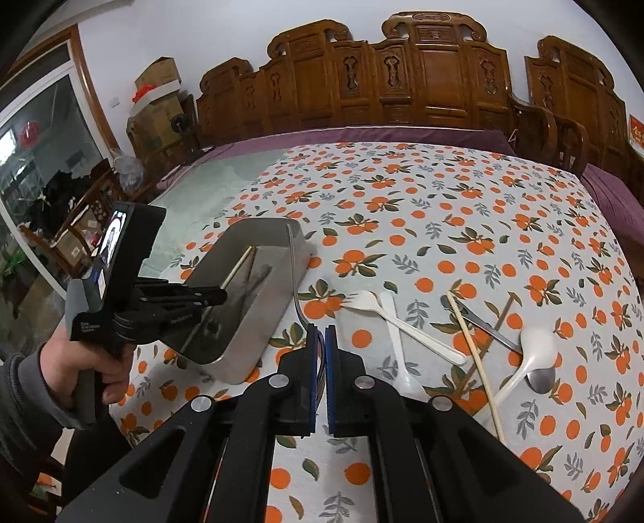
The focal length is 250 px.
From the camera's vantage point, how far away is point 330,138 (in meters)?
1.032

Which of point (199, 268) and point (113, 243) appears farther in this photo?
point (199, 268)

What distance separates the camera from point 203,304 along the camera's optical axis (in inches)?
8.92

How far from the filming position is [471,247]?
0.282 m

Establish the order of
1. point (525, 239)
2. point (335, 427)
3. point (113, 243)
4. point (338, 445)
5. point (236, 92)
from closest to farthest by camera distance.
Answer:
point (335, 427), point (113, 243), point (338, 445), point (525, 239), point (236, 92)

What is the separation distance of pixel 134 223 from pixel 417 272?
286 mm

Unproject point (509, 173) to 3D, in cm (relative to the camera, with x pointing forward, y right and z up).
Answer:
(38.6, 40.5, 21.1)

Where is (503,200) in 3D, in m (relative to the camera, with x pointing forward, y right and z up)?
(0.332, 0.319, 0.125)

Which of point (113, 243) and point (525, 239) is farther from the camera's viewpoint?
point (525, 239)

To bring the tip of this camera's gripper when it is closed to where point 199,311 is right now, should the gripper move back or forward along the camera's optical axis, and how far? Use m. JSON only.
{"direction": "forward", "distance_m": 0.072}

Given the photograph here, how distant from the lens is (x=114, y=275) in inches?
5.13

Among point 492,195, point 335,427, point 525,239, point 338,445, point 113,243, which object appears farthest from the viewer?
point 492,195

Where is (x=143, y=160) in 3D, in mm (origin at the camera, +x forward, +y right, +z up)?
(1384, -1340, 841)

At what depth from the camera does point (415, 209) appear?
1.181 feet

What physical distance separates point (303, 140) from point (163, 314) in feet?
3.785

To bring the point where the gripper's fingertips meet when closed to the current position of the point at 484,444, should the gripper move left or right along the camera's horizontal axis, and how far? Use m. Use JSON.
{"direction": "right", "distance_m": 0.044}

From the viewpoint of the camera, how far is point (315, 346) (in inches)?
4.10

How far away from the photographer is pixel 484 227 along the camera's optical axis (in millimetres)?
301

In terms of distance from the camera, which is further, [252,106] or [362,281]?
[252,106]

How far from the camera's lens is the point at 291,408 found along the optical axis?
2.73 inches

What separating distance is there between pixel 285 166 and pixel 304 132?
77.6cm

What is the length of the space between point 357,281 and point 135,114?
7.476 ft

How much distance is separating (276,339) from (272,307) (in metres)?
0.036

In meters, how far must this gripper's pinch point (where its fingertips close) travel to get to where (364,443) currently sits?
0.120

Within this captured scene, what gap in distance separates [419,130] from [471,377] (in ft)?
3.532

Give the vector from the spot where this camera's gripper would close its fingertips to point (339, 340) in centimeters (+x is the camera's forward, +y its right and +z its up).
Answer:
(11.6, 1.9, -3.3)

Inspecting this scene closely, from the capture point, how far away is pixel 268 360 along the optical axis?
245mm
